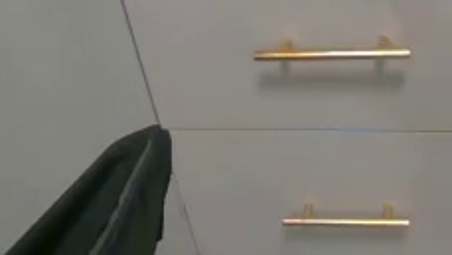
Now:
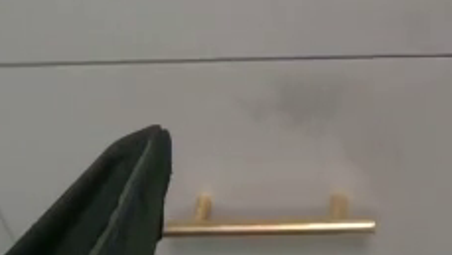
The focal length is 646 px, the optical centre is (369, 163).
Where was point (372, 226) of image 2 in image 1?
[408, 55]
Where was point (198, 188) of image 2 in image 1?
[283, 32]
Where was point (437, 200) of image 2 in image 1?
out of view
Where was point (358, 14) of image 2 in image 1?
out of view
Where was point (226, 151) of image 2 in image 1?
out of view
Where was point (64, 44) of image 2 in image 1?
out of view
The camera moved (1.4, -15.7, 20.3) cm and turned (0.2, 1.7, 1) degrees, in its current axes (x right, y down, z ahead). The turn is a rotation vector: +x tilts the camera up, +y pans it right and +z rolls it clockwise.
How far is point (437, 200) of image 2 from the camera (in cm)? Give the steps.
Same point in image 1: out of view, so can't triangulate
Estimated depth ≈ 49.8 cm
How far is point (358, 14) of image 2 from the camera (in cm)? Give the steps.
Same point in image 1: out of view, so can't triangulate
Estimated depth ≈ 38.5 cm
